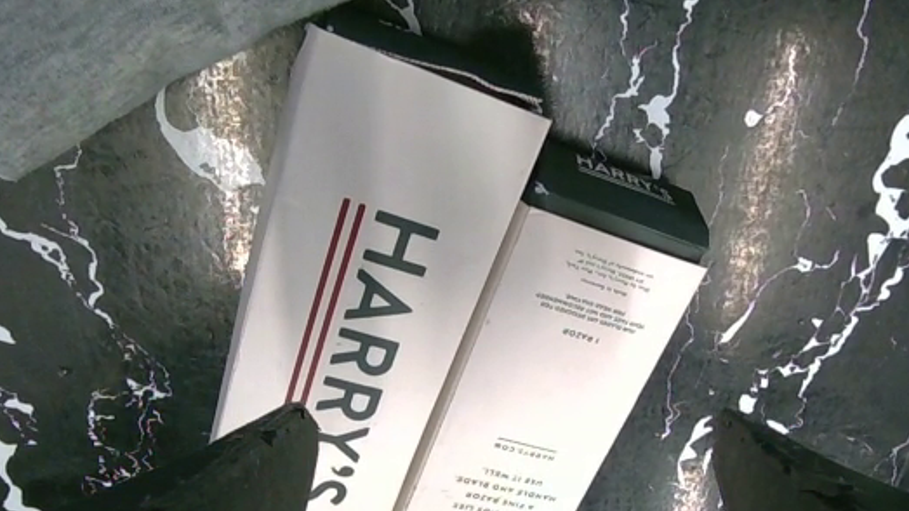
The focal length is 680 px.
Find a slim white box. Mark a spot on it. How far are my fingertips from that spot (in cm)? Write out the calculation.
Where the fingertips would meet: pixel (518, 424), depth: about 14.9 cm
Slim white box: pixel (398, 169), depth: about 16.1 cm
Forward = object depth - fingertip depth = 16.1 - 14.9 = 1.2 cm
Right of the fingertips: about -2.9 cm
Down from the fingertips: about -5.9 cm
Distance = sqrt(forward^2 + right^2 + down^2) = sqrt(1.2^2 + (-2.9)^2 + (-5.9)^2) = 6.7 cm
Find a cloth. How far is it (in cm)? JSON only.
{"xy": [94, 9], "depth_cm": 13.6}
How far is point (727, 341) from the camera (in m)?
0.246
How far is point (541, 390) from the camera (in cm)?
19.9
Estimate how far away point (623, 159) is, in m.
0.207
